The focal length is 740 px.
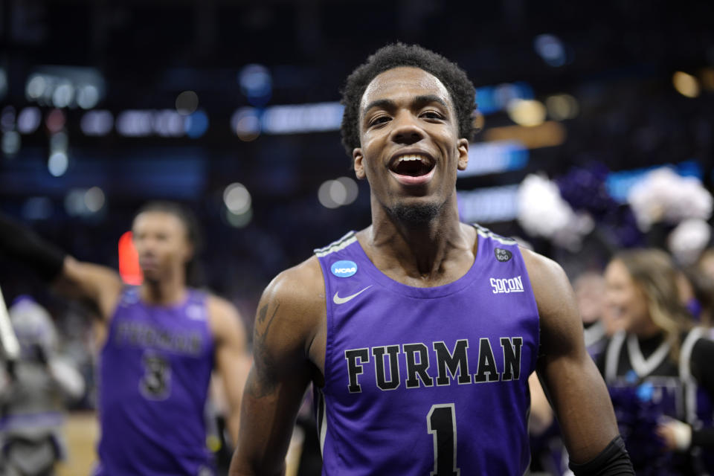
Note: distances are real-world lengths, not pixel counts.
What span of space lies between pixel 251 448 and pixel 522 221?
3.15 meters

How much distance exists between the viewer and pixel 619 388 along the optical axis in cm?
317

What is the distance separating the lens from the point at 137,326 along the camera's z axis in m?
3.98

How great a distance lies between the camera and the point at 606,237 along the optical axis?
166 inches

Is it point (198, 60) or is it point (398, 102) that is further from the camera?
point (198, 60)

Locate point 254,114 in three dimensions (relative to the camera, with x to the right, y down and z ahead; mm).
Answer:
(-3490, -4201, 25219)

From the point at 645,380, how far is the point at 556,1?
67.4 ft

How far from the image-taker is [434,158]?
1.95m

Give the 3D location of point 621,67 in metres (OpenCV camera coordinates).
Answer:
(6.27, -4.05, 17.52)

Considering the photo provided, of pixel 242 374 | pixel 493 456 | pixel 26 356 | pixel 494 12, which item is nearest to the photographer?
pixel 493 456

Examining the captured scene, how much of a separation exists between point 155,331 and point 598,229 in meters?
2.55

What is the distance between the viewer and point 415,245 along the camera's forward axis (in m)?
2.01

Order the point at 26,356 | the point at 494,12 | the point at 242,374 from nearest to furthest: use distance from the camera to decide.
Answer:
the point at 242,374
the point at 26,356
the point at 494,12

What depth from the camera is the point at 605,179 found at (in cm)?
432

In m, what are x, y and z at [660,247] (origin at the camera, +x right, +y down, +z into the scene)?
(1.90, 0.06, 4.61)

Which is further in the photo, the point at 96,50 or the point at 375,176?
the point at 96,50

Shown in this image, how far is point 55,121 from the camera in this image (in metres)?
23.8

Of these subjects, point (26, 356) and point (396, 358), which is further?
point (26, 356)

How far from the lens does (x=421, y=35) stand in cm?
2434

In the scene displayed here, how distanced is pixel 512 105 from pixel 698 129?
7.54 meters

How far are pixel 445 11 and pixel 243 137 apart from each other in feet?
26.4

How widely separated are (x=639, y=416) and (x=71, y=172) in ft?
81.9

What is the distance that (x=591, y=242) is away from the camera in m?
4.37
